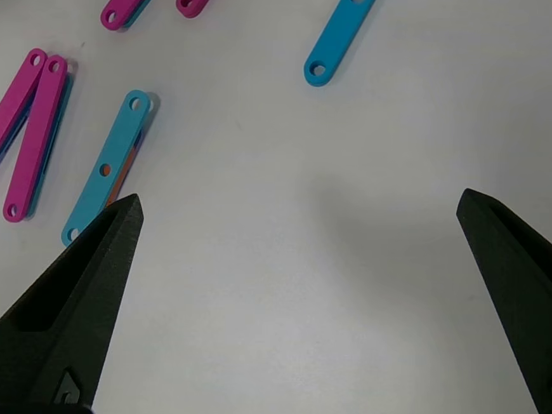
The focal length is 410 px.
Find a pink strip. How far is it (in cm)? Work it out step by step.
Position in the image: (54, 70)
Opposite edges: (12, 221), (59, 56)
Apparent span = √((59 - 12)² + (221 - 56)²) = 172 px
Physical span ≈ 12.9 cm
Distance = focal length × physical span / apparent span = 410 × 12.9 / 172 = 30.8 cm
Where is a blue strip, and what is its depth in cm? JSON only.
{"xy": [323, 69], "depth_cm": 25.9}
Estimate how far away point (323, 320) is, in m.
0.241
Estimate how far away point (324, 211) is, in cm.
24.9
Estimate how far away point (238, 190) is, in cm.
26.6
